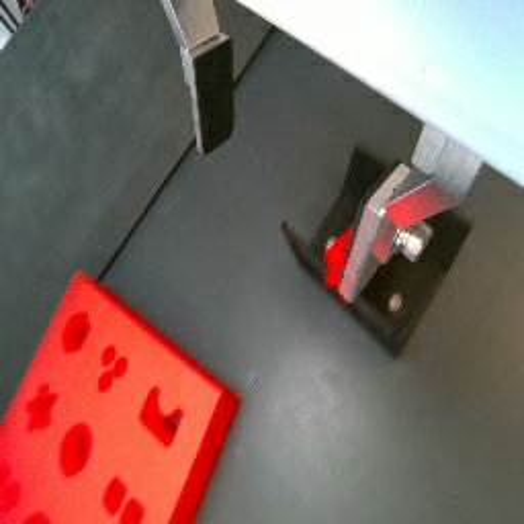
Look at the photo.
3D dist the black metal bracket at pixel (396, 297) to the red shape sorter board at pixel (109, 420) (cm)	29
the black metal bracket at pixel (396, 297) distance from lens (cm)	30
